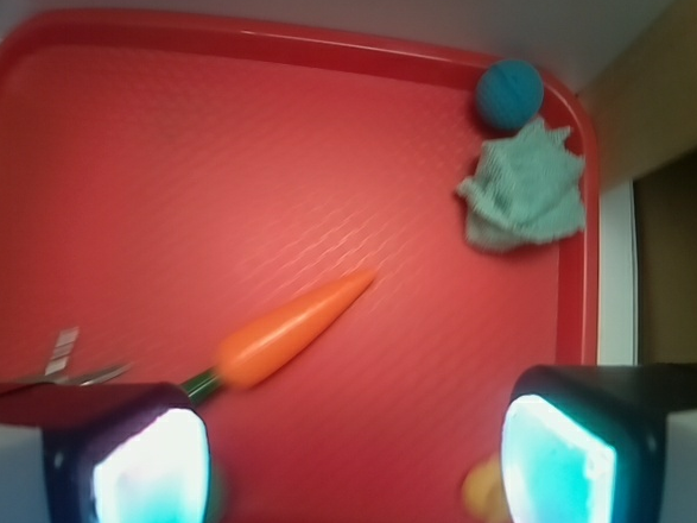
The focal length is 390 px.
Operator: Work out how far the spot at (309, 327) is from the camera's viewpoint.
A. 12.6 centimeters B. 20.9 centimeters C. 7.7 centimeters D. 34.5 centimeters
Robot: B. 20.9 centimeters
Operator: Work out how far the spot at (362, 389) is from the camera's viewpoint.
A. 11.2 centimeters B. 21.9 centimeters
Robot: B. 21.9 centimeters
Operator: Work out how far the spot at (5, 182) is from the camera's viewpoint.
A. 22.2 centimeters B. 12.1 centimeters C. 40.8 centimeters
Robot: A. 22.2 centimeters
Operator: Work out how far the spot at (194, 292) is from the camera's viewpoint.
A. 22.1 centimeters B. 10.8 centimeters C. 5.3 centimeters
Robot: A. 22.1 centimeters
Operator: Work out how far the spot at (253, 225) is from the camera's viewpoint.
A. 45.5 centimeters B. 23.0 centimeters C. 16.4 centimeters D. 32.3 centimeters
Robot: B. 23.0 centimeters
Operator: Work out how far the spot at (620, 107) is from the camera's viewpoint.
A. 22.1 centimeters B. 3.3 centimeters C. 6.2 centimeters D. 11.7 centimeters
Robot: A. 22.1 centimeters
